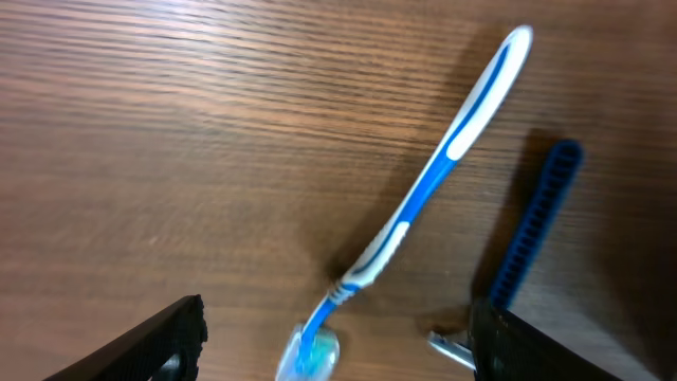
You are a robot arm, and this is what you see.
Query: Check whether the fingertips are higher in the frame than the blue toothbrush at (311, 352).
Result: Yes.
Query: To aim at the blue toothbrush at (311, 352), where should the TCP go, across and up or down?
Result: The gripper is lined up with the blue toothbrush at (311, 352) once it moves 1.4cm left and 7.6cm down.
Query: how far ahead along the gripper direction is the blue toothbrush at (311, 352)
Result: Projected onto the approach axis, the distance from the fingertips to the blue toothbrush at (311, 352) comes to 4.8cm.
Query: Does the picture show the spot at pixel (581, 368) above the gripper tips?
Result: No.
